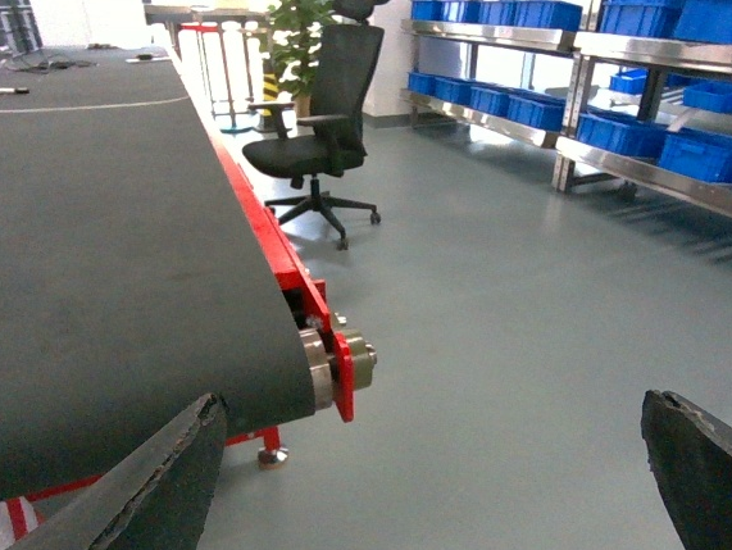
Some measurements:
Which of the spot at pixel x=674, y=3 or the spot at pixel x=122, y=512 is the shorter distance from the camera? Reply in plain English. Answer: The spot at pixel x=122, y=512, I think.
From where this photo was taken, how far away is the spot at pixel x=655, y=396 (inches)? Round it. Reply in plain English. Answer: Depth: 4 inches.
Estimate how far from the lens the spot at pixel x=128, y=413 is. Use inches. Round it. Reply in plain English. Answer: 17 inches.
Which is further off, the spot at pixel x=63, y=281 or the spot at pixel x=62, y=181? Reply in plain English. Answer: The spot at pixel x=62, y=181 is deeper.
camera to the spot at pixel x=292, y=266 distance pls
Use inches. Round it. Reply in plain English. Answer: I'd say 25 inches.
